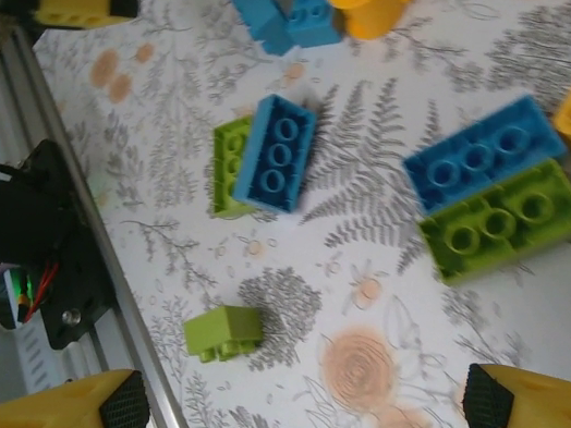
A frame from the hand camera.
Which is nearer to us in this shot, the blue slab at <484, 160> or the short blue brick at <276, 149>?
Depth-wise, of the blue slab at <484, 160> and the short blue brick at <276, 149>, the nearer is the blue slab.
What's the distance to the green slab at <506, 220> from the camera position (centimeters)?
The depth of the green slab at <506, 220> is 18.2 cm.
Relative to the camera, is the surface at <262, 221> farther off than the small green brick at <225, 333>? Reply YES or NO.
YES
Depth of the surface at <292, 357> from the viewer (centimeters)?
The camera is separated from the surface at <292, 357> by 23.7 cm.
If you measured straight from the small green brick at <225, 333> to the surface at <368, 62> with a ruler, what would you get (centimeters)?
The distance from the small green brick at <225, 333> to the surface at <368, 62> is 18.1 cm.
